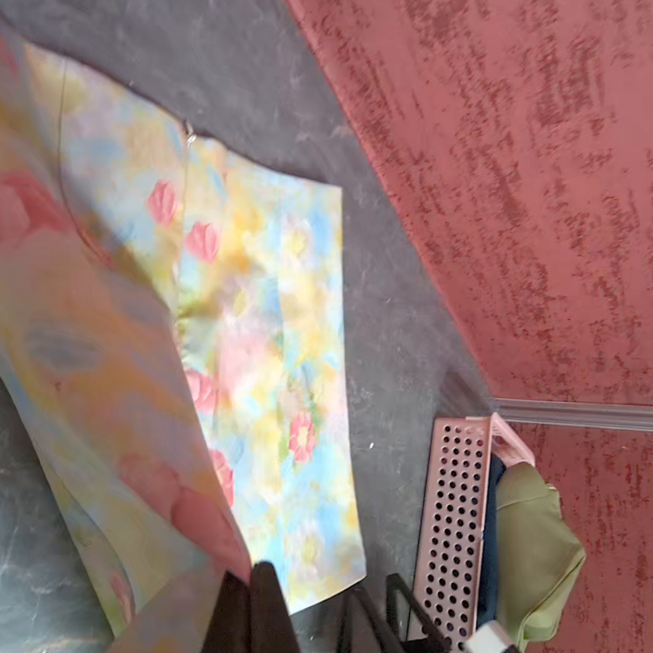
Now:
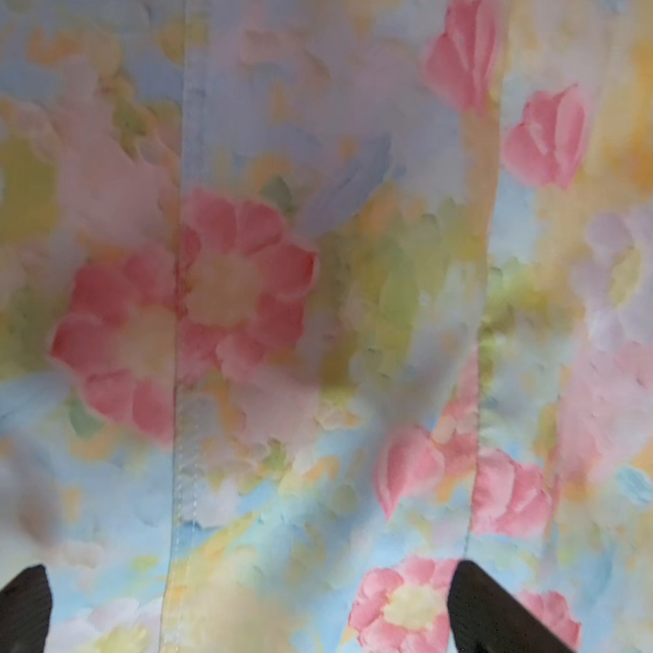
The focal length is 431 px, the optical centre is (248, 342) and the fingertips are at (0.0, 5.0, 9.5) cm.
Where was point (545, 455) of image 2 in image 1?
[212, 373]
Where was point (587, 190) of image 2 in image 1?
[219, 266]
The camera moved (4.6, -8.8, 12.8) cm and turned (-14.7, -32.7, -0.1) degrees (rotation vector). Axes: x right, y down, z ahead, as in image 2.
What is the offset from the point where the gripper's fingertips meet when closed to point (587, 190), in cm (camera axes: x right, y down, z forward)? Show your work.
In image 1: (219, 266)
Lens distortion: small
Corrected for the turn = (219, 266) rotated by (14.7, 32.7, 0.1) degrees = (498, 119)
Disparity in x = 498 - 587 = -89 px
Pixels from centre = 498 - 248 = 250 px
Depth = (focal length × move right - pixels from centre × move ahead) / disparity = (431 × 4.6 - 250 × 12.8) / (-89) = (1982.6 - 3200) / (-89) = -1217.4 / (-89) = 13.7 cm
Right of the camera ≈ 10.8 cm
Down from the camera ≈ -4.6 cm
From the fingertips = (right, down, depth) - fingertips = (10.8, -4.6, 13.7) - (0.0, 5.0, 9.5) = (10.8, -9.6, 4.2) cm
Would closing now pinch that exact spot? no
